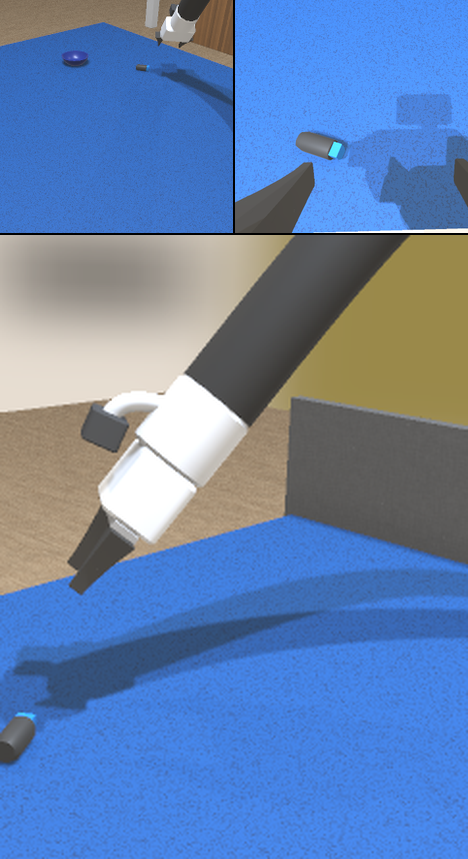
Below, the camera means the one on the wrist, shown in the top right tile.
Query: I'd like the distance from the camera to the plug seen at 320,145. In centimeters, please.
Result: The depth is 19.7 centimeters.
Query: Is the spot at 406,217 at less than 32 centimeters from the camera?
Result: yes
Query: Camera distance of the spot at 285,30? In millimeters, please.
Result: It's about 299 millimeters away.
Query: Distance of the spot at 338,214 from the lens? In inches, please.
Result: It's about 7.4 inches away.
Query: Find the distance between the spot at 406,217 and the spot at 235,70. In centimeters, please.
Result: The distance is about 25.6 centimeters.
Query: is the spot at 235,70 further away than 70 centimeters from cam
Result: no
